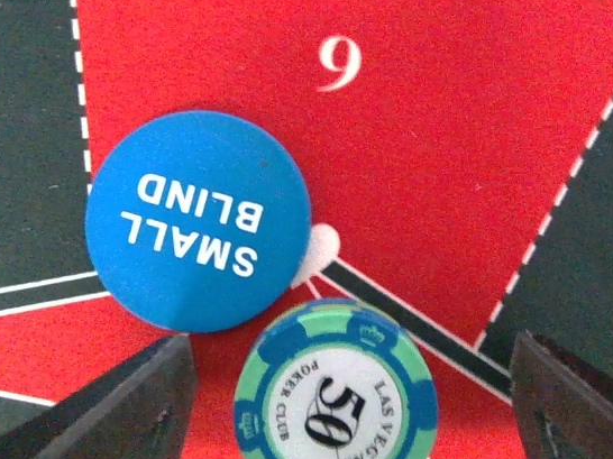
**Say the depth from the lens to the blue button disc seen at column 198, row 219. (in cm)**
About 9 centimetres

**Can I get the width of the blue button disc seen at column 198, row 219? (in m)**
About 0.05 metres

